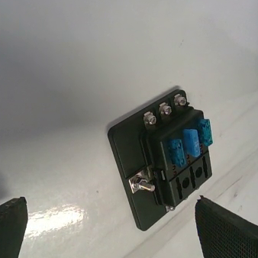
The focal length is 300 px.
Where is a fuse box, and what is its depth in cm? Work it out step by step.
Pixel: (168, 160)
Opposite edges: (121, 180), (211, 131)
Size in pixels = √((211 - 121)² + (180 - 131)²) = 102 px
Actual size ≈ 7.1 cm
Depth = focal length × actual size / size in pixels = 300 × 7.1 / 102 = 20.9 cm
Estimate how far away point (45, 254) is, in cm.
18.1
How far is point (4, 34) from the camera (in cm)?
13.6
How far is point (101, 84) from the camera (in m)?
0.174
